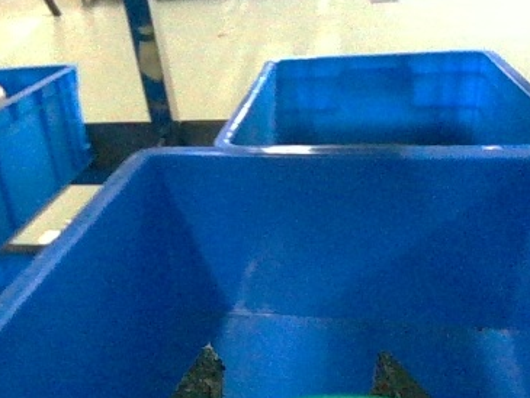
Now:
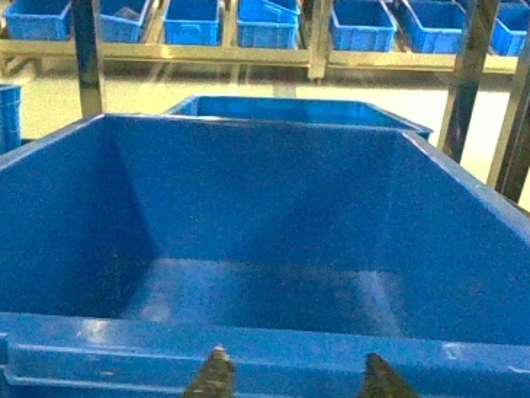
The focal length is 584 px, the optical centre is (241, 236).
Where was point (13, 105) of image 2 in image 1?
[70, 90]
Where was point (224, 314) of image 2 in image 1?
out of view
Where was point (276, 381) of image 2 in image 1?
out of view
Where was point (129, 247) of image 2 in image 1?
[198, 299]
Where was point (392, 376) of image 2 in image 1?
on the gripper
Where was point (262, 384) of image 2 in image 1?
out of view
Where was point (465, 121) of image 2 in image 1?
out of view
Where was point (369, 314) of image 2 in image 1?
out of view
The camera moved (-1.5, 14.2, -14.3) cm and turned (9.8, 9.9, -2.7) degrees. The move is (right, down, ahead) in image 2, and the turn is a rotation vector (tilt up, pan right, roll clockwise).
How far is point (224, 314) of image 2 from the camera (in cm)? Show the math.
Same point in image 1: out of view, so can't triangulate
Depth by eye: about 58.2 cm
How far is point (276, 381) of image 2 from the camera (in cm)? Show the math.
Same point in image 1: out of view, so can't triangulate
Depth by eye: about 18.8 cm
